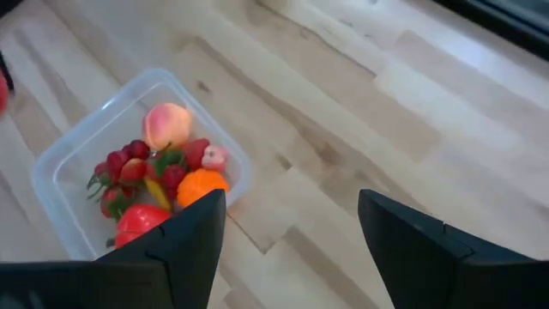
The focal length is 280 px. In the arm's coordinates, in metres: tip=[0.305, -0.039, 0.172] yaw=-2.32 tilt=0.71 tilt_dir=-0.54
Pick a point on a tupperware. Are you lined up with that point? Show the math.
Tupperware: at (69, 163)
Spot straight below the gripper: (317, 231)
Offset right in the picture ≈ -0.251 m
Offset up in the picture ≈ 0.066 m
Picture right, in the arm's axes = (cos(yaw), sin(yaw)) = (cos(-2.32), sin(-2.32)) = (-0.681, -0.732)
Picture up, in the arm's axes = (-sin(yaw), cos(yaw)) = (0.732, -0.681)
Move = offset right * picture right + offset up * picture up = -0.251 * (-0.681, -0.732) + 0.066 * (0.732, -0.681) = (0.219, 0.139) m
New position = tip + move = (0.305, -0.039) + (0.219, 0.139) = (0.524, 0.100) m
Distance to move = sqrt(0.219^2 + 0.139^2) = 0.259 m
Lined up (within 0.02 m)? 0.259 >= 0.02, so no
